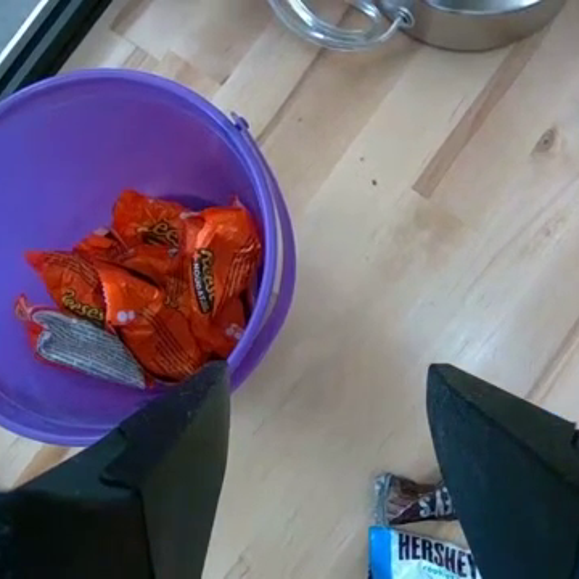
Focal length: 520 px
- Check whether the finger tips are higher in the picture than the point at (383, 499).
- Yes
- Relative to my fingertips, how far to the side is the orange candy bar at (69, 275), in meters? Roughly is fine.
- Left by 0.12 meters
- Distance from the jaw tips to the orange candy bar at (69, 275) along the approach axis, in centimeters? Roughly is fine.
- About 15 centimeters
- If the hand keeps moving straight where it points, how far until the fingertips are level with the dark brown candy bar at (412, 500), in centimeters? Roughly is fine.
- About 12 centimeters
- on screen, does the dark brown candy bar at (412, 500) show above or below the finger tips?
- Below
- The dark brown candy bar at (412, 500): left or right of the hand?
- Right
